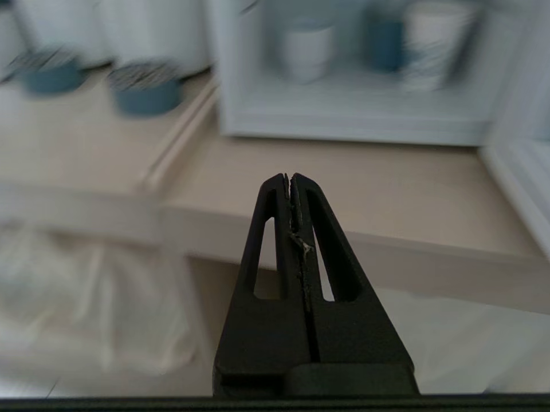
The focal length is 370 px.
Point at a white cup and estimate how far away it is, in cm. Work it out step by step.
Location: (309, 43)
Endpoints: (282, 50), (334, 50)
Size in pixels = 334 − 282 = 52 px
Actual size ≈ 7.3 cm
Distance = focal length × actual size / size in pixels = 370 × 7.3 / 52 = 51.9 cm
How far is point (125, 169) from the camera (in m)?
0.50
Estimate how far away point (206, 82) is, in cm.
67.7
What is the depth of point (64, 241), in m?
0.79
